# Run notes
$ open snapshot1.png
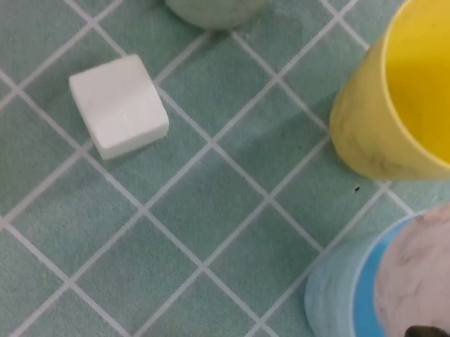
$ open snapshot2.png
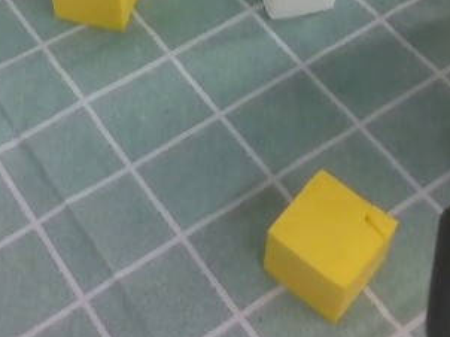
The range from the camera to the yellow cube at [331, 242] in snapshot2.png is 338 mm.
